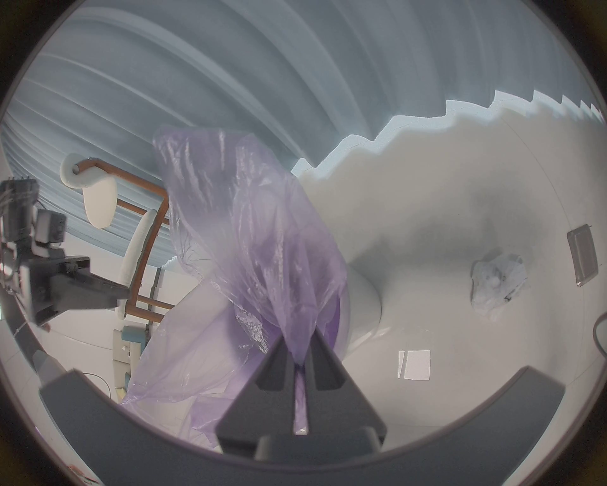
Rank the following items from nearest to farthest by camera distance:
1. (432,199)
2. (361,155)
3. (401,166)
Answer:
(432,199)
(401,166)
(361,155)

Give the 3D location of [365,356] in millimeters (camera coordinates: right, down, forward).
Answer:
(136, 245, 299)

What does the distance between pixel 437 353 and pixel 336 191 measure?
48.5 cm

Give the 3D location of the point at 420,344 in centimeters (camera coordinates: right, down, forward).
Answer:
(22.7, 19.5, 24.1)

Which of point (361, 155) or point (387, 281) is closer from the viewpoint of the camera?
point (387, 281)

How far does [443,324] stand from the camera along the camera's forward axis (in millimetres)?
227

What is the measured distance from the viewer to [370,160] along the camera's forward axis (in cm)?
44.4

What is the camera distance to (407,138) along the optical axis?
0.38 metres

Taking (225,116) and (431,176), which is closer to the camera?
(431,176)

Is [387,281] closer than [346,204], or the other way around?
[387,281]

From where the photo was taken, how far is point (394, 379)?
24.3 centimetres

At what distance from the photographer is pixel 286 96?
35.0cm

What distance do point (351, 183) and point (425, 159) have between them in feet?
0.71

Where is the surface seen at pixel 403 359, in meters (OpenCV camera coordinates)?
(0.199, 0.231, 0.250)

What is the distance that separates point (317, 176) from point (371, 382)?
24.68 inches

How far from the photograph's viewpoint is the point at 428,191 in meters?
0.32

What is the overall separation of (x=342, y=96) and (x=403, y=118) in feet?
0.73

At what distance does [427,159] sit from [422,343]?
42.5cm

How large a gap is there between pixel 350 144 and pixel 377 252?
399 mm

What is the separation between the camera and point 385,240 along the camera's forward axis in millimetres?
357

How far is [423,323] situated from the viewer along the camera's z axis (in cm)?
25.3

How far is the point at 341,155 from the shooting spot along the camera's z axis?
52.7cm

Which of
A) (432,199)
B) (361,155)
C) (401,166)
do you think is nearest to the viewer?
(432,199)
